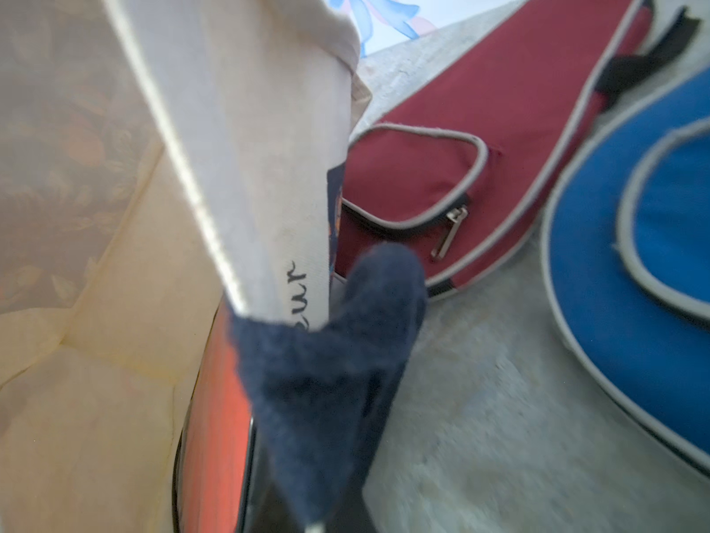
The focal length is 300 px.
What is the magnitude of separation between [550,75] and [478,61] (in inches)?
2.42

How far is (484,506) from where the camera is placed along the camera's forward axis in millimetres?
137

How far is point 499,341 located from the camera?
0.166 metres

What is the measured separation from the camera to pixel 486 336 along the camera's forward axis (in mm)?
171

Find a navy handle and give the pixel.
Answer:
(328, 360)

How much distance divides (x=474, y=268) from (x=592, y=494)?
0.301ft

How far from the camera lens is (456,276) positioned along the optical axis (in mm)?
161

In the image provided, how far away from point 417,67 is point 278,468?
400 millimetres

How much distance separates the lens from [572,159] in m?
0.166

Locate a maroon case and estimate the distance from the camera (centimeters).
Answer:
(467, 139), 19.0 centimeters

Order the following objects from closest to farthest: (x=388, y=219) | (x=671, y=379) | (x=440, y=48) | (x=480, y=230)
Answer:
1. (x=671, y=379)
2. (x=480, y=230)
3. (x=388, y=219)
4. (x=440, y=48)

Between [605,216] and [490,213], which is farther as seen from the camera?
[490,213]

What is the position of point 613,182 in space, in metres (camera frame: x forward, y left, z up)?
(0.141, -0.108, 0.033)

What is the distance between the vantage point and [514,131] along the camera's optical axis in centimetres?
18.4

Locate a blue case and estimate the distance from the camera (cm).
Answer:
(674, 231), 12.3 cm

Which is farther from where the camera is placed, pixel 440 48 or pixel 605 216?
pixel 440 48

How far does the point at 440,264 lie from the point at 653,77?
0.473 feet

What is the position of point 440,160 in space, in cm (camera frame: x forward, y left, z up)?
(19.7, -5.3, 6.3)

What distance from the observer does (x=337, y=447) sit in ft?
0.234

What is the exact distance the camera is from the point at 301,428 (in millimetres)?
70
